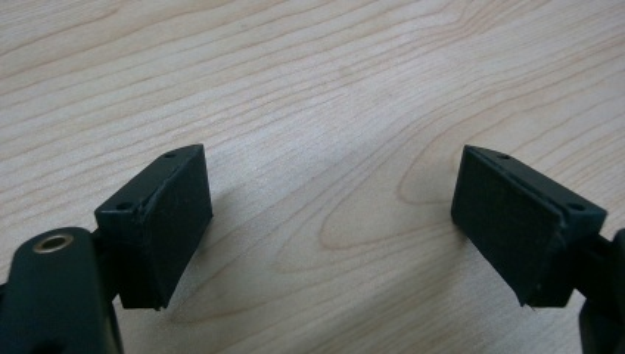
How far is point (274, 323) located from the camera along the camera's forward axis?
92mm

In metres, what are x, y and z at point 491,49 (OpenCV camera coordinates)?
(0.076, -0.054, 0.134)

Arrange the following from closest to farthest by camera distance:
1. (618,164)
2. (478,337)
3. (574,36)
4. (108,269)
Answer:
(108,269), (478,337), (618,164), (574,36)

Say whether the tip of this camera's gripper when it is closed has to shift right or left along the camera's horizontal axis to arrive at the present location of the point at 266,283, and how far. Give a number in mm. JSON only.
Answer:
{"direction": "left", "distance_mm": 19}

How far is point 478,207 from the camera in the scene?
86 mm

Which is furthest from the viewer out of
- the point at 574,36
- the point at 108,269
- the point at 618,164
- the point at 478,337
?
the point at 574,36

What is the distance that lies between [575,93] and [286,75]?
115 millimetres

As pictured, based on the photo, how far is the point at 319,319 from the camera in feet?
0.30

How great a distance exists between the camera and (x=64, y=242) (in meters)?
0.07

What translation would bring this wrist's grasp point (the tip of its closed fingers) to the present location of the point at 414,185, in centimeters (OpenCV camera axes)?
(3.0, 0.7, 0.2)

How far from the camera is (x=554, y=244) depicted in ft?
0.21

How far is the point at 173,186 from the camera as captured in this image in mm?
75

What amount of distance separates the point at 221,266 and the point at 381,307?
1.95 inches

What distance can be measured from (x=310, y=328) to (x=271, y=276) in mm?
18

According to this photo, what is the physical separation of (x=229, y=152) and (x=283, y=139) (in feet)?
0.07

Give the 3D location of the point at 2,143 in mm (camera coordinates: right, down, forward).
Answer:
(-110, -12, 113)

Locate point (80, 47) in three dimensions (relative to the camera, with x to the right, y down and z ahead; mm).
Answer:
(-96, -53, 130)

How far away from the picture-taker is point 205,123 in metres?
0.12

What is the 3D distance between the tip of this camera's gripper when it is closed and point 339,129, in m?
0.02

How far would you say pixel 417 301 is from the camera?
0.10 m

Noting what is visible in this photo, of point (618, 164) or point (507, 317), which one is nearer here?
point (507, 317)

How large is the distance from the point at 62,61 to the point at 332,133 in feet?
0.37

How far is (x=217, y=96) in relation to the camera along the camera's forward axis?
122 mm

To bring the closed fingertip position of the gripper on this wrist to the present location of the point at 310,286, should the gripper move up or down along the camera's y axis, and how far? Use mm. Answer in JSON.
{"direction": "down", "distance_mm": 38}

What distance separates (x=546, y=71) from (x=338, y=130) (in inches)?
3.60

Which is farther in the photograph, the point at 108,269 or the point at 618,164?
the point at 618,164

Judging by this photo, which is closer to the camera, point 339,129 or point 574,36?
point 339,129
